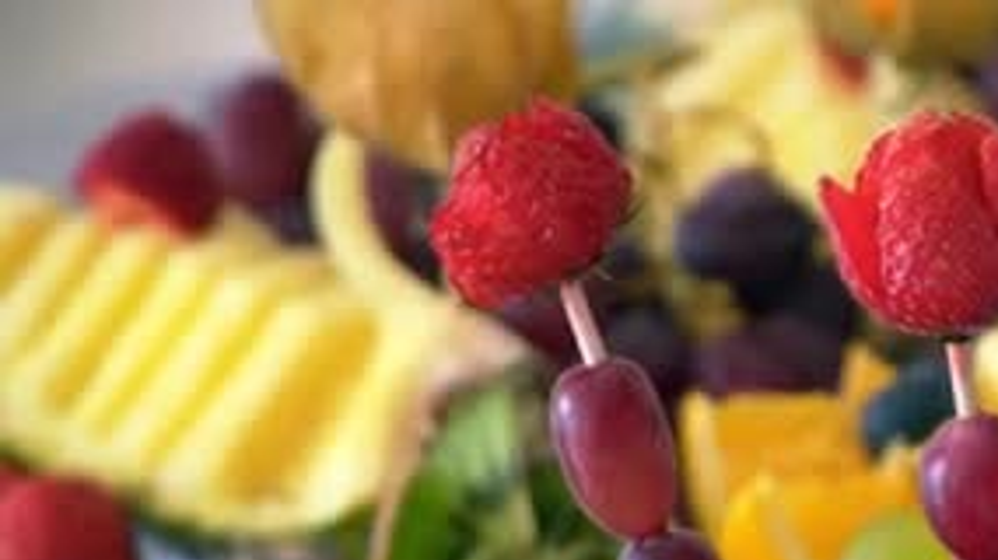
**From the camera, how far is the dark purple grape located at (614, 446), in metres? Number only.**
0.646

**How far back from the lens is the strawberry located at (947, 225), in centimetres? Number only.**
62.3

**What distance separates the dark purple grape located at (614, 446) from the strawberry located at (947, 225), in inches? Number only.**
2.2

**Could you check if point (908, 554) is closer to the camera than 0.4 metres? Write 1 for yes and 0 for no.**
0

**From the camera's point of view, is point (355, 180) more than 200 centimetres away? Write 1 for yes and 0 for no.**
0

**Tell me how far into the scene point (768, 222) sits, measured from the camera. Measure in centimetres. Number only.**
102.4

